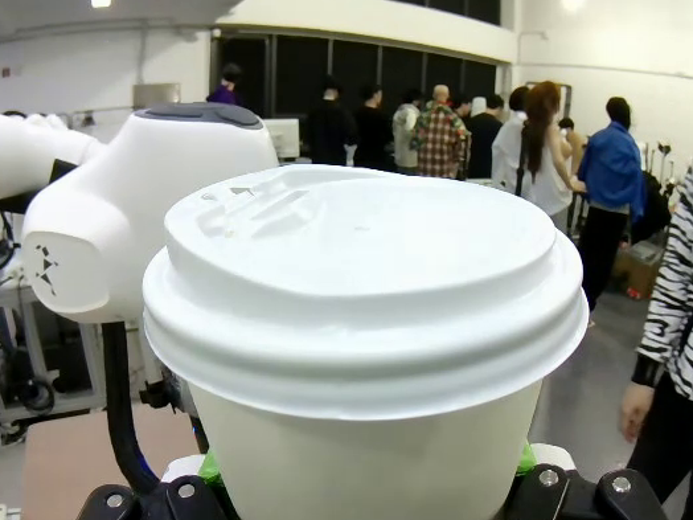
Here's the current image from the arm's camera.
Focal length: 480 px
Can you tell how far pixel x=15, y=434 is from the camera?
The distance between the lens and pixel x=15, y=434 is 5.7 feet.
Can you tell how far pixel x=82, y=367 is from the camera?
The distance between the lens and pixel x=82, y=367 is 6.6 feet.
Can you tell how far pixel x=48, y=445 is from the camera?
The distance between the lens and pixel x=48, y=445 is 2.3 feet.
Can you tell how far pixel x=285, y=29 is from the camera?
The distance between the lens and pixel x=285, y=29 is 20.1 feet.
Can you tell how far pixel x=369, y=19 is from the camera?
The distance between the lens and pixel x=369, y=19 is 21.2 feet.
